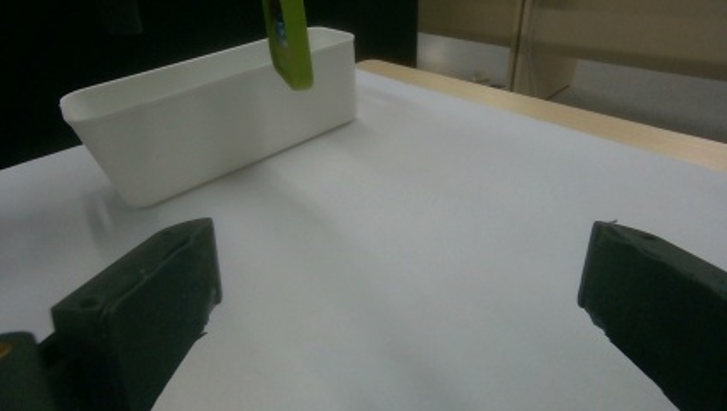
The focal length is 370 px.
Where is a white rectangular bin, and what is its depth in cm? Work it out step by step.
Position in the image: (215, 110)
Edge pixels: (97, 160), (354, 38)
Size in pixels = √((354 - 97)² + (160 - 38)²) = 284 px
Physical size ≈ 26.4 cm
Depth = focal length × physical size / size in pixels = 370 × 26.4 / 284 = 34.4 cm
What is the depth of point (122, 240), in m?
0.309
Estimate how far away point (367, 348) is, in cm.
21.1
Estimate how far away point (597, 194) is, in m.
0.295
